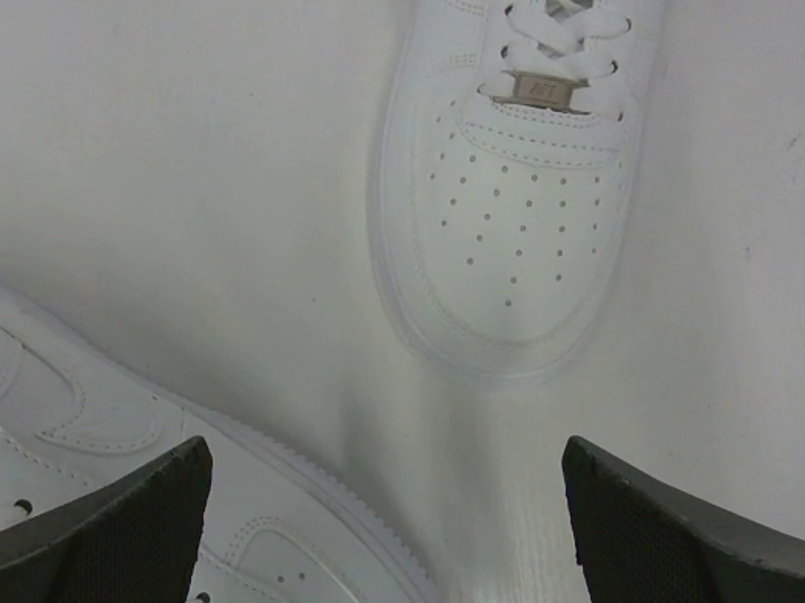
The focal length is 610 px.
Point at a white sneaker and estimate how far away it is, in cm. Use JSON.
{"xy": [507, 157], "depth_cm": 19.1}
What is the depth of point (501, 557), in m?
0.230
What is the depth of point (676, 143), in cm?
26.1
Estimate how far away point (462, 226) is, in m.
0.197
